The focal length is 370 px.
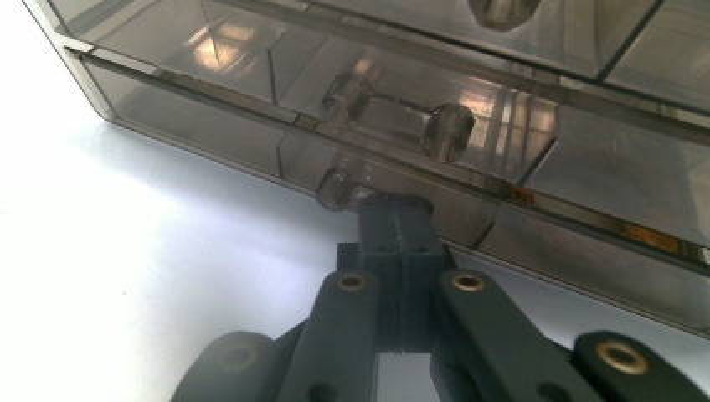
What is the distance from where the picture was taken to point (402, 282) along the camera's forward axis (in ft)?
0.245

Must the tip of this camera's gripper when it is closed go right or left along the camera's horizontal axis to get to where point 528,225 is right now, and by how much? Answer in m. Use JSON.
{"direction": "right", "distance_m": 0.042}

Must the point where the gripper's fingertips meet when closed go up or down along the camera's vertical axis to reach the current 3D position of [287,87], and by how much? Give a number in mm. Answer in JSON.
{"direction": "up", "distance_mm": 37}

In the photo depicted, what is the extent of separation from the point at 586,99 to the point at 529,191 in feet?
0.098

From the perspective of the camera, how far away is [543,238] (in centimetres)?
10.8

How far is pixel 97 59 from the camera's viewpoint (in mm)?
117

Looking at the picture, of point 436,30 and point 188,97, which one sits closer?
point 436,30

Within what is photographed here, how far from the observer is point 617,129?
75 millimetres

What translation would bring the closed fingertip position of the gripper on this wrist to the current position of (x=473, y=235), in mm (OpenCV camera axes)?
(29, 5, 5)

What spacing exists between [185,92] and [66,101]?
0.245ft

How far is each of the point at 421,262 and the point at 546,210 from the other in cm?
4.7

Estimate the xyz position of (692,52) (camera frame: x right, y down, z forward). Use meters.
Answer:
(0.056, -0.024, 0.060)

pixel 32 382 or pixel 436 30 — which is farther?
pixel 32 382

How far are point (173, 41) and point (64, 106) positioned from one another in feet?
0.278

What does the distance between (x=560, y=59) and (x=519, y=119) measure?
0.015m

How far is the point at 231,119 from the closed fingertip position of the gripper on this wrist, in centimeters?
5.8

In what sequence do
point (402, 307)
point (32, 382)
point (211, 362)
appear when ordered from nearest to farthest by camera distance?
point (211, 362) < point (402, 307) < point (32, 382)

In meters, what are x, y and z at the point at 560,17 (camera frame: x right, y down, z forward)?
(0.036, -0.032, 0.062)

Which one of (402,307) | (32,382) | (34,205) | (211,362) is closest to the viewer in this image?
(211,362)

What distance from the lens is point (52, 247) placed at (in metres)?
0.116

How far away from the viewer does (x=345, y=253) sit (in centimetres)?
8.6

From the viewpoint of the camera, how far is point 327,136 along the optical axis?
0.351ft

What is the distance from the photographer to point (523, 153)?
0.087 meters

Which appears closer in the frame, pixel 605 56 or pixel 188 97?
pixel 605 56

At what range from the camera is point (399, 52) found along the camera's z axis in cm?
7.8

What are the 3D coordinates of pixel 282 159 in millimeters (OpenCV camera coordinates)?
(-24, -14, 122)

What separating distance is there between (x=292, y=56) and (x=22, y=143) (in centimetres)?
12.1
